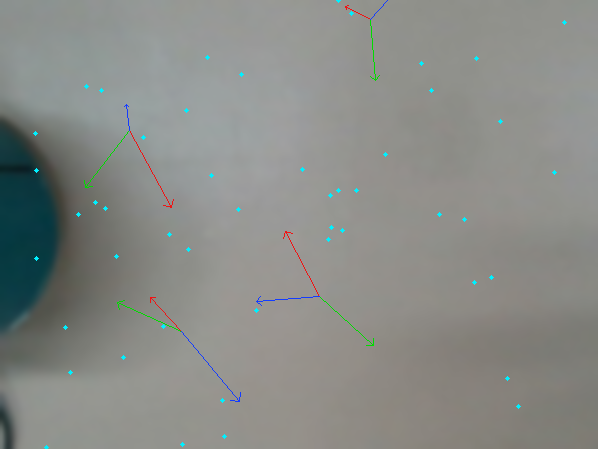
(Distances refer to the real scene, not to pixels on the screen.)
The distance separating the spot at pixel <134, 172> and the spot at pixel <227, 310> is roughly 15.5 centimeters.
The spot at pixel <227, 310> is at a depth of 63.1 centimeters.
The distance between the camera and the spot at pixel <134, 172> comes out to 63.1 centimeters.
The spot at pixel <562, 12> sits 57.6 centimeters from the camera.
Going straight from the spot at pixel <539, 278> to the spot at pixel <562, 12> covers 24.2 centimeters.
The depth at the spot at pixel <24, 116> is 63.8 centimeters.
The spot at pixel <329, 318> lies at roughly 62.0 centimeters from the camera.
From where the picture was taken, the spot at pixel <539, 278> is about 59.5 centimeters away.
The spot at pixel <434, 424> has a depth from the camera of 61.6 centimeters.
